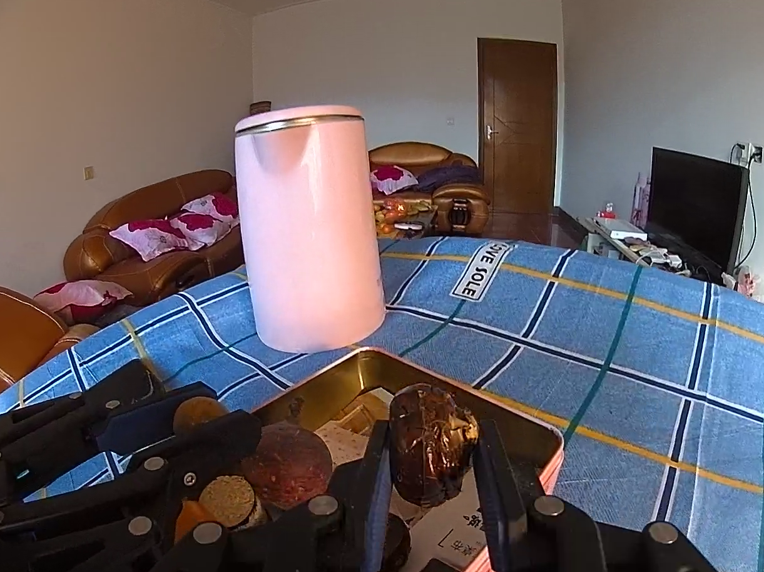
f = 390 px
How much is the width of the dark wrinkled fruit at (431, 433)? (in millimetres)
roughly 24mm

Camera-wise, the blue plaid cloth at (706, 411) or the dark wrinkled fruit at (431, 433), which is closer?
The dark wrinkled fruit sits closer.

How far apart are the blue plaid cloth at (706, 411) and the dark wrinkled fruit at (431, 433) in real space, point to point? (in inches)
About 10.2in.

